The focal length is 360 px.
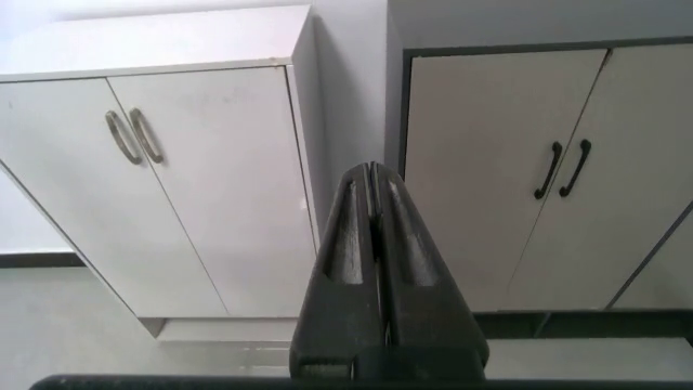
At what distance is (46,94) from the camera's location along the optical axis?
1.769 feet

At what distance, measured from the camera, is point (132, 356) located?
104.0 cm

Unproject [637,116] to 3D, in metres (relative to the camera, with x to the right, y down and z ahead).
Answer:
(0.526, -0.133, 0.625)

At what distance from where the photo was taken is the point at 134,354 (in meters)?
1.043

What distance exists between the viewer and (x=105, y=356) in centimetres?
104.1

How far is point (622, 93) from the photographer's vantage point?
0.594 meters

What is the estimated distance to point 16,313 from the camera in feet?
3.724

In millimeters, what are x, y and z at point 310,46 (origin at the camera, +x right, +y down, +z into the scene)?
(-69, -297, 724)

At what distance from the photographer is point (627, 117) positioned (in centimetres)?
62.4

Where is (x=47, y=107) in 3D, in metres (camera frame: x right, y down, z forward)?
(-0.469, -0.131, 0.555)

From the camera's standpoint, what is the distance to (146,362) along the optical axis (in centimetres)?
103.1

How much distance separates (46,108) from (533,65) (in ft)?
2.511

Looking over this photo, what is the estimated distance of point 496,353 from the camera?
1.011 metres
